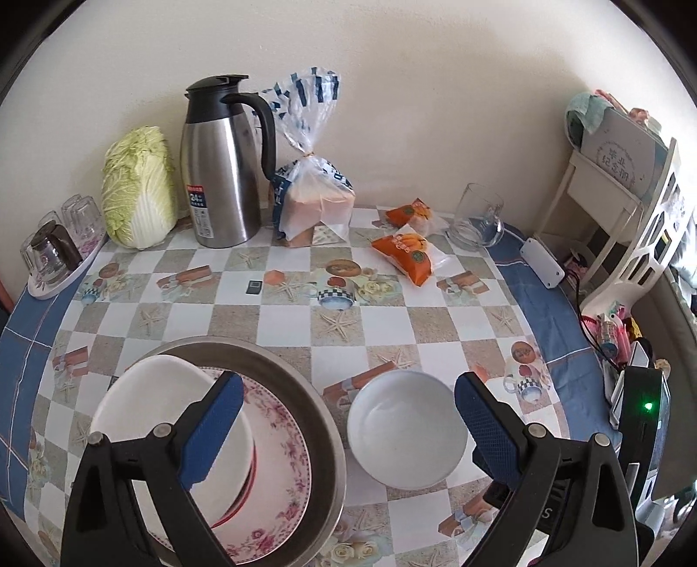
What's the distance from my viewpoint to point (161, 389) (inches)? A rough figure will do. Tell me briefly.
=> Roughly 6 inches from the viewpoint.
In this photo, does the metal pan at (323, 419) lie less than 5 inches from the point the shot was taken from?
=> no
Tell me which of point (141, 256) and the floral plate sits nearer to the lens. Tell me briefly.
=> The floral plate is in front.
